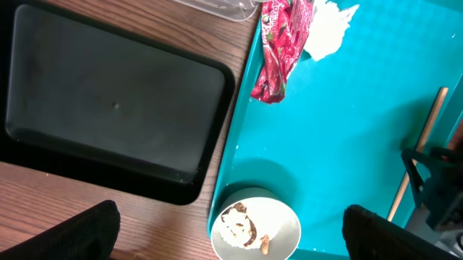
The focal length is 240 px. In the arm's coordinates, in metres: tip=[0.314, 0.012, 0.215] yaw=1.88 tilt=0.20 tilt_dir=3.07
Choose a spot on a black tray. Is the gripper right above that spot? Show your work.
Black tray: pixel (114, 100)
Where the gripper would land: (218, 112)
Error right in the image: about -0.131 m
Error up in the image: about 0.016 m
Image right, in the arm's axes = (cos(yaw), sin(yaw)) = (cos(1.88), sin(1.88)) = (-0.304, 0.953)
Image up, in the arm's axes = (-sin(yaw), cos(yaw)) = (-0.953, -0.304)
Move = error right * image right + error up * image up = -0.131 * (-0.304, 0.953) + 0.016 * (-0.953, -0.304) = (0.025, -0.130) m
New position = tip + move = (0.314, 0.012) + (0.025, -0.130) = (0.339, -0.118) m
Length of the move = sqrt(0.025^2 + (-0.130)^2) = 0.132 m
Lined up (within 0.02 m)? 0.132 >= 0.02, so no
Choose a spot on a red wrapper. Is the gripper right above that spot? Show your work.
Red wrapper: pixel (286, 14)
Where the gripper would land: (218, 112)
Error right in the image: about 0.074 m
Error up in the image: about 0.113 m
Image right, in the arm's axes = (cos(yaw), sin(yaw)) = (cos(1.88), sin(1.88)) = (-0.304, 0.953)
Image up, in the arm's axes = (-sin(yaw), cos(yaw)) = (-0.953, -0.304)
Move = error right * image right + error up * image up = 0.074 * (-0.304, 0.953) + 0.113 * (-0.953, -0.304) = (-0.130, 0.036) m
New position = tip + move = (0.314, 0.012) + (-0.130, 0.036) = (0.184, 0.048) m
Length of the move = sqrt((-0.130)^2 + 0.036^2) = 0.135 m
Lined up (within 0.02 m)? 0.135 >= 0.02, so no
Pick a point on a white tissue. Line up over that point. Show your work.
White tissue: pixel (331, 19)
Where the gripper would land: (218, 112)
Error right in the image: about 0.121 m
Error up in the image: about 0.108 m
Image right, in the arm's axes = (cos(yaw), sin(yaw)) = (cos(1.88), sin(1.88)) = (-0.304, 0.953)
Image up, in the arm's axes = (-sin(yaw), cos(yaw)) = (-0.953, -0.304)
Move = error right * image right + error up * image up = 0.121 * (-0.304, 0.953) + 0.108 * (-0.953, -0.304) = (-0.140, 0.082) m
New position = tip + move = (0.314, 0.012) + (-0.140, 0.082) = (0.174, 0.094) m
Length of the move = sqrt((-0.140)^2 + 0.082^2) = 0.162 m
Already lined up (within 0.02 m)? 0.162 >= 0.02, so no
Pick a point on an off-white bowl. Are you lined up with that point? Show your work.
Off-white bowl: pixel (256, 197)
Where the gripper would land: (218, 112)
Error right in the image: about 0.047 m
Error up in the image: about -0.109 m
Image right, in the arm's axes = (cos(yaw), sin(yaw)) = (cos(1.88), sin(1.88)) = (-0.304, 0.953)
Image up, in the arm's axes = (-sin(yaw), cos(yaw)) = (-0.953, -0.304)
Move = error right * image right + error up * image up = 0.047 * (-0.304, 0.953) + (-0.109) * (-0.953, -0.304) = (0.090, 0.078) m
New position = tip + move = (0.314, 0.012) + (0.090, 0.078) = (0.404, 0.090) m
Length of the move = sqrt(0.090^2 + 0.078^2) = 0.119 m
Lined up (within 0.02 m)? 0.119 >= 0.02, so no
